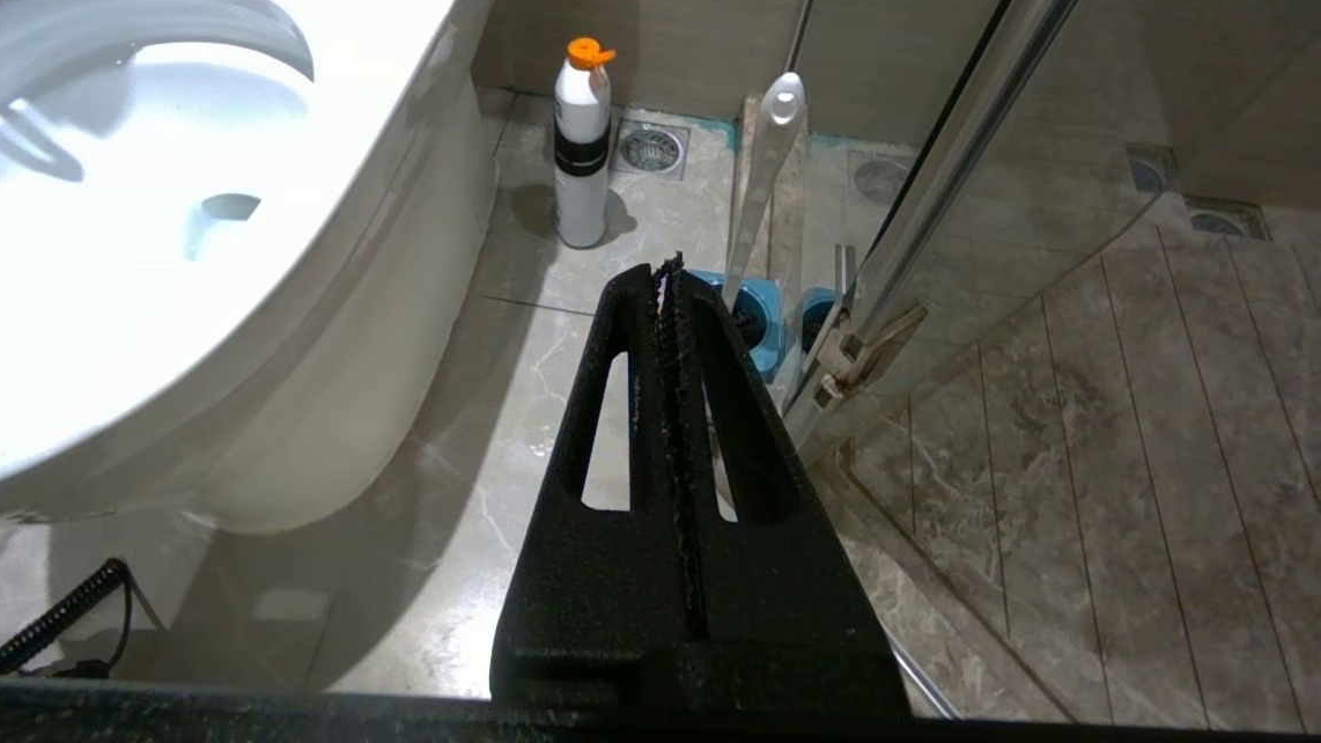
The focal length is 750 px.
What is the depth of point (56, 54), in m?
0.564
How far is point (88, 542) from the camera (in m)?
0.740
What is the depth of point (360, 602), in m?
0.701
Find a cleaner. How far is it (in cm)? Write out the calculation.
Location: (583, 85)
Edges: (554, 140), (610, 144)
Size in pixels = sqrt((610 - 554)^2 + (144 - 140)^2) = 56 px
Real size: about 6.0 cm
Distance from the camera = focal length * real size / size in pixels = 750 * 6.0 / 56 = 80.4 cm
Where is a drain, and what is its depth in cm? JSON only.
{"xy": [650, 148], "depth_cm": 104.0}
